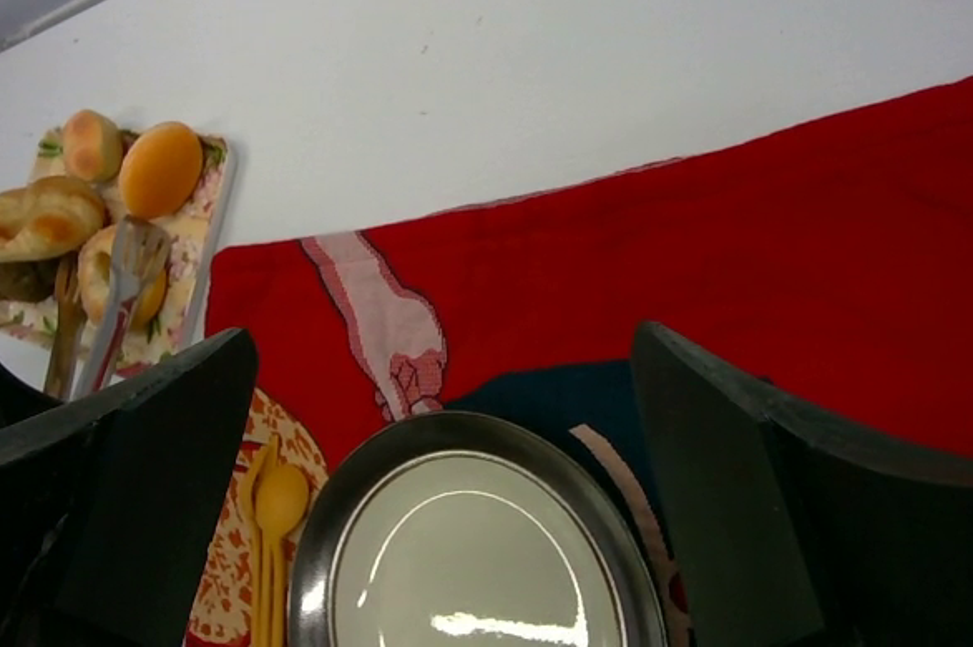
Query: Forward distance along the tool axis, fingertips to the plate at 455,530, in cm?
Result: 3.5
